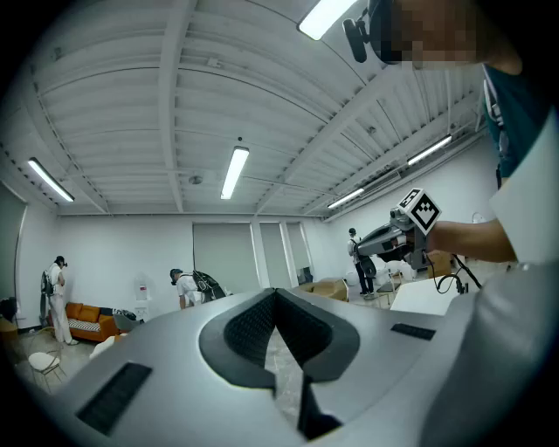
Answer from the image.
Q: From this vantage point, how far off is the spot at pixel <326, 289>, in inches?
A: 107.8 inches
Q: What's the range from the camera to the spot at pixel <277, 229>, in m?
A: 4.421 meters
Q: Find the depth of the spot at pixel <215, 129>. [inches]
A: 54.6 inches
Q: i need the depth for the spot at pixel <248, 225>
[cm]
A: 396.2 centimeters
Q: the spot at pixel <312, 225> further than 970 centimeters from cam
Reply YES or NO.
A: NO
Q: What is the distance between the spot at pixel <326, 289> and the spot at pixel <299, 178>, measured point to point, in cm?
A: 262.4 centimeters
